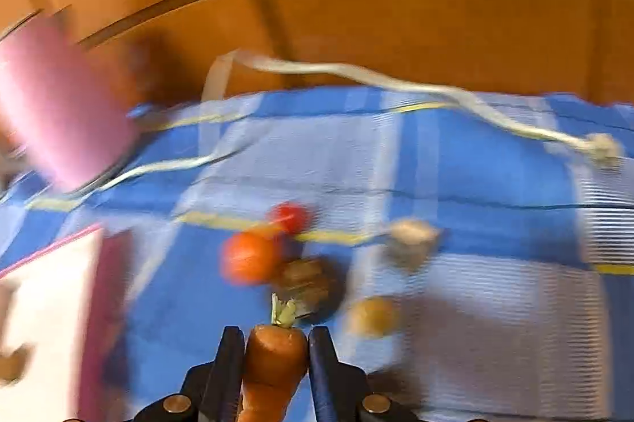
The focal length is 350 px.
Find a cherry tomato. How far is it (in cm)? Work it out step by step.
Location: (290, 216)
Edge pixels: (276, 205), (306, 228)
Size in the image = sqrt((306 - 276)^2 + (228 - 205)^2) = 38 px
Physical size ≈ 2.8 cm
Distance = focal length * physical size / size in the image = 350 * 2.8 / 38 = 25.8 cm
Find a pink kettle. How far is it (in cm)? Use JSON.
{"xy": [61, 113], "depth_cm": 33.7}
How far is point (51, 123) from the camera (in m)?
0.34
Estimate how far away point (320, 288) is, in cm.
21.0
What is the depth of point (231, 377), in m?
0.09
